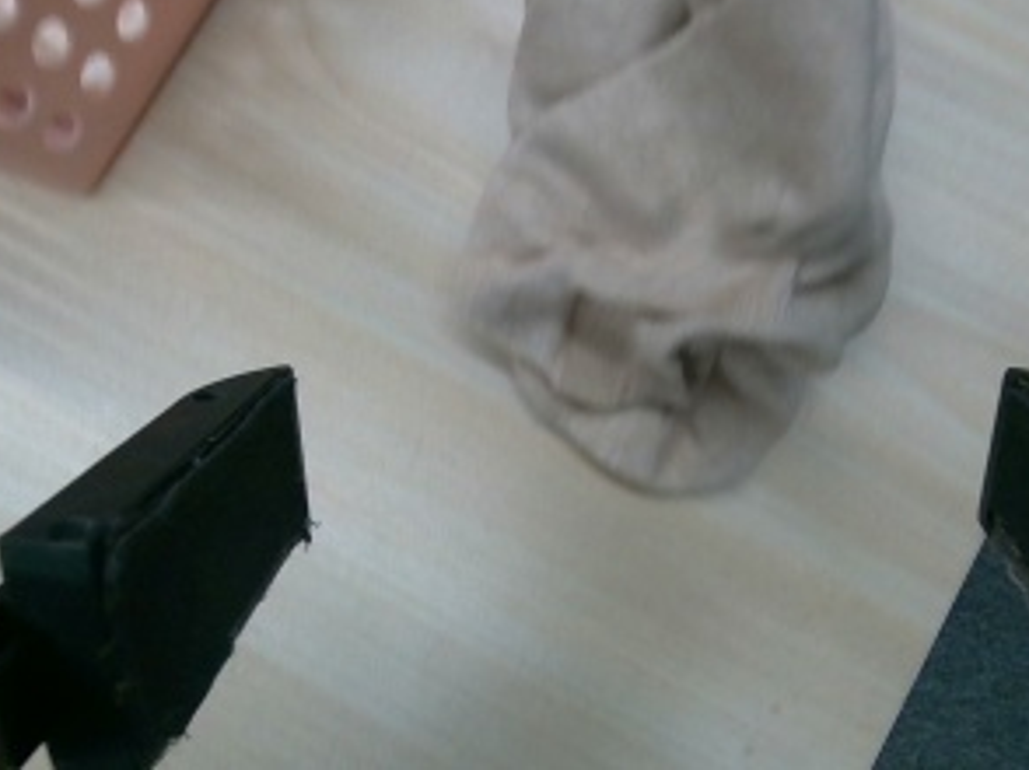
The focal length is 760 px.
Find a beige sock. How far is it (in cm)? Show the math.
Position in the image: (677, 264)
Endpoints: (482, 206), (888, 214)
Span in the image = sqrt((888 - 482)^2 + (214 - 206)^2) = 406 px
Real span ≈ 10.1 cm
Depth = focal length * real span / span in the image = 760 * 10.1 / 406 = 18.9 cm
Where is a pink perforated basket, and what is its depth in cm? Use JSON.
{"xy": [12, 29], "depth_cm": 14.5}
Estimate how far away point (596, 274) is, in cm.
19.0
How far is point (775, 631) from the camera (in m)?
0.183
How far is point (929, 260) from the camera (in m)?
0.190
